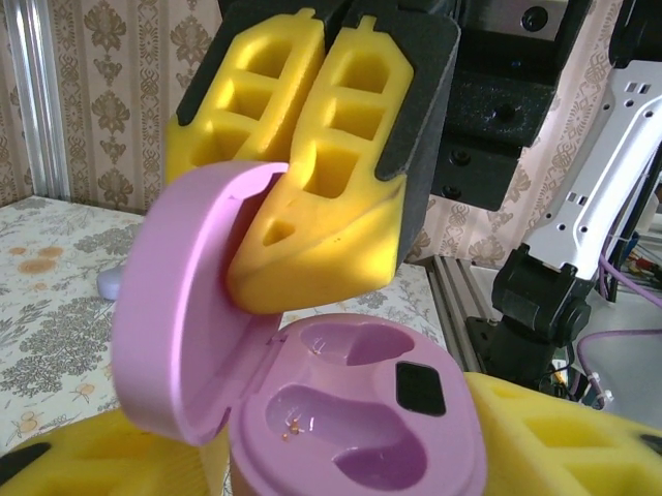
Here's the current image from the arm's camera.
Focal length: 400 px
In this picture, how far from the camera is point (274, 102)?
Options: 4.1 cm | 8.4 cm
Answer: 8.4 cm
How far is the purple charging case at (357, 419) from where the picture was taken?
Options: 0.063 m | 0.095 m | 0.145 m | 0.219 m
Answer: 0.063 m
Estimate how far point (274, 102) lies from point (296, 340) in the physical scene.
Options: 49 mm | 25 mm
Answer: 49 mm
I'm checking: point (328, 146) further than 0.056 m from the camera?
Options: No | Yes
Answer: Yes
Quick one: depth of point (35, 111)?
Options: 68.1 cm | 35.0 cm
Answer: 68.1 cm
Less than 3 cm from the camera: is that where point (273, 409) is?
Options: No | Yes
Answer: No
